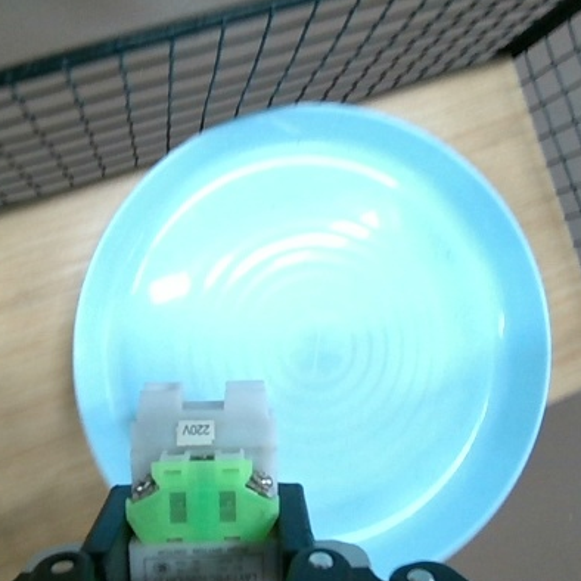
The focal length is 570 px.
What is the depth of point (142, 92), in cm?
16.2
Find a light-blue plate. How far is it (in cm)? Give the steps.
Position in the image: (357, 325)
Edge pixels: (96, 249), (547, 400)
Span in the image = sqrt((547 - 96)**2 + (400 - 249)**2) = 476 px
True span ~ 19.0 cm
Distance from the camera = focal length * true span / span in the image = 570 * 19.0 / 476 = 22.8 cm
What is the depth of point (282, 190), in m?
0.229
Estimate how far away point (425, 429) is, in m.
0.240
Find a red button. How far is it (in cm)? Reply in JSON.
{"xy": [205, 494], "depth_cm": 14.0}
